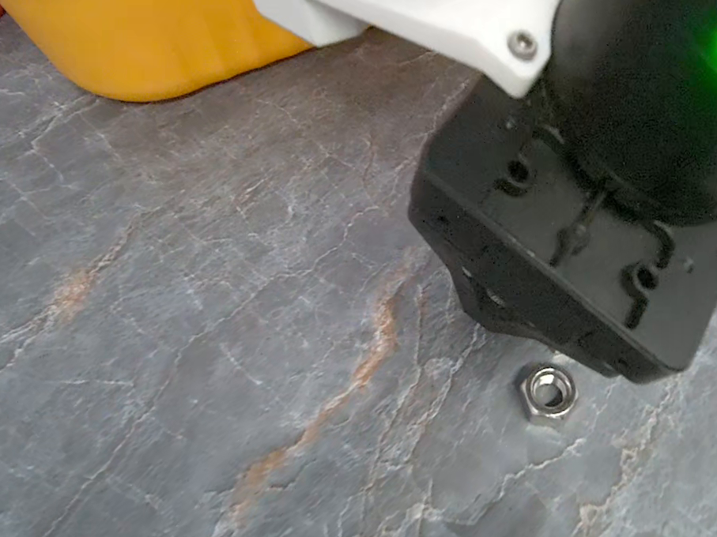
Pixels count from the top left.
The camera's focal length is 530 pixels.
- please estimate depth for the spot at 651,485
A: 47.4 cm B: 15.4 cm C: 8.8 cm D: 27.0 cm
- B
- Checking: how far is the spot at 150,483 from my camera right now?
A: 37.7 cm B: 18.9 cm C: 149.9 cm D: 75.2 cm
- B
- How far is the spot at 266,3 from the spot at 150,483?
A: 13.8 cm B: 19.7 cm C: 28.1 cm
- A
- Guess how far the spot at 115,444 is from the lens.
A: 9.1 cm B: 19.8 cm
- B
- Please tell me the depth of the spot at 711,414 as seen from the camera.
A: 16.1 cm B: 32.5 cm C: 65.6 cm D: 132.2 cm
- A
- How much distance separates the camera from the spot at 266,3?
A: 14.1 cm B: 7.4 cm C: 27.0 cm D: 3.9 cm
- A
- Distance of the spot at 492,20 from the lens?
A: 1.0 cm B: 4.4 cm C: 2.1 cm D: 9.4 cm
- D
- Tell me the distance from the camera to the spot at 337,75.
A: 13.6 cm B: 27.6 cm
- B
